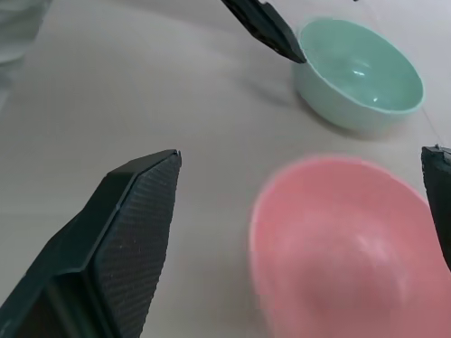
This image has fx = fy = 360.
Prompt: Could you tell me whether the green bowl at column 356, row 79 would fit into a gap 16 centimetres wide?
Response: Yes.

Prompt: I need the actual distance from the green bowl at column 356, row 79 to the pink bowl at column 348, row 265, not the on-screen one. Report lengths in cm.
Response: 20.1

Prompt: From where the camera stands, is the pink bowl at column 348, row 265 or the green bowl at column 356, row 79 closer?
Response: pink bowl

